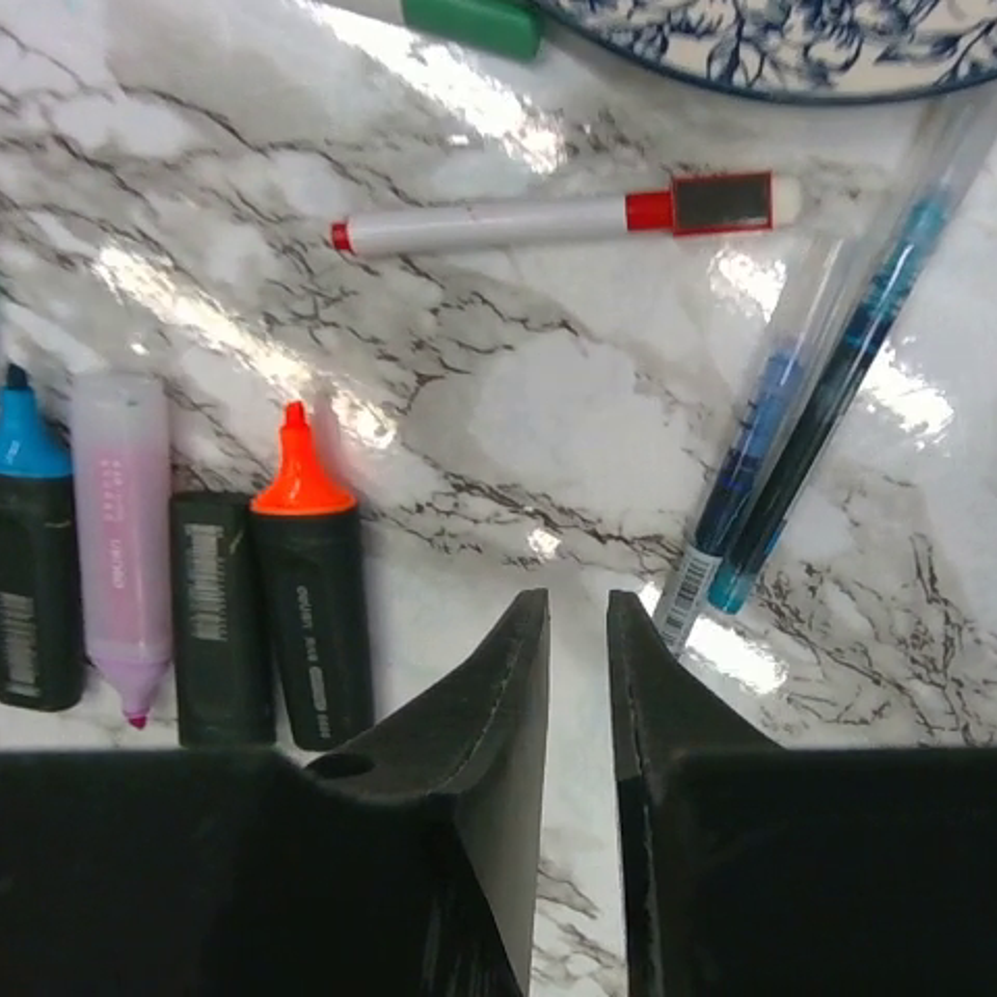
Input: Would moving the gripper 20 cm in its pointing direction leave it still before the blue cap at (x=21, y=447)?
Output: No
Input: from the fingertips, is the blue pen at (x=964, y=125) under 10 cm away
Output: No
Input: Is 20 cm more than the distance from the fingertips to the red-capped white pen at (x=728, y=202)?
Output: Yes
Input: How far does the blue cap at (x=21, y=447) sit to either side of the jaws? Measure in centimetres.
Output: 14.6 cm left
